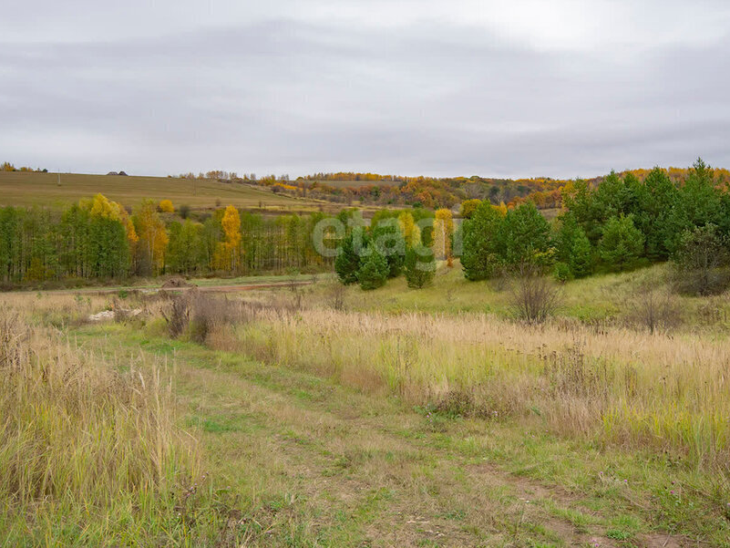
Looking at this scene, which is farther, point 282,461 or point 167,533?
point 282,461

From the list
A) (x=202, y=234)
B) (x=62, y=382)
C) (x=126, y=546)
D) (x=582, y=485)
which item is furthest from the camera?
(x=202, y=234)

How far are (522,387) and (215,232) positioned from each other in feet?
245

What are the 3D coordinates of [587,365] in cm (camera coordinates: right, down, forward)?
(370, 152, 836)

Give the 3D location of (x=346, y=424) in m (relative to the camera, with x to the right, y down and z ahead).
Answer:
(-0.25, 2.13, 7.30)

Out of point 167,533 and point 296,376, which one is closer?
point 167,533

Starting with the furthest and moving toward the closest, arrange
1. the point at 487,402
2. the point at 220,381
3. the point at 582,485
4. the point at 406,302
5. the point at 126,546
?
the point at 406,302 > the point at 220,381 > the point at 487,402 > the point at 582,485 > the point at 126,546

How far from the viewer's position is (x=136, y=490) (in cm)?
421

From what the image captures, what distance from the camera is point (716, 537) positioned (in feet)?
12.1

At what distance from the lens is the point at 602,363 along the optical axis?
27.1 feet

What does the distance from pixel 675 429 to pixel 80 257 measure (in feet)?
232

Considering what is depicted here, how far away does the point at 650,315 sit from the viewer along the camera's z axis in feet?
61.8

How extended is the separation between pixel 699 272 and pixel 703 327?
9.87m

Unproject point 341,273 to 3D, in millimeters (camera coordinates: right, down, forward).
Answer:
(-2635, -93, 58726)

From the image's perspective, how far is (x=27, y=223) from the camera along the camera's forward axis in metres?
64.0

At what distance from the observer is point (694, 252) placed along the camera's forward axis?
3432cm

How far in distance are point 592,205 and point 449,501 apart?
4971 centimetres

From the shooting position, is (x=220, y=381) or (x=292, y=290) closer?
(x=220, y=381)

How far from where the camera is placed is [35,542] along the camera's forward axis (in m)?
3.29

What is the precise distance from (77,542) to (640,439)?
5.51 meters

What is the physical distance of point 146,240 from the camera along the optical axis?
233ft

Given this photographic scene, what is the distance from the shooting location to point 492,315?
17897 mm

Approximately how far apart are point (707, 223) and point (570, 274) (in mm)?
11689
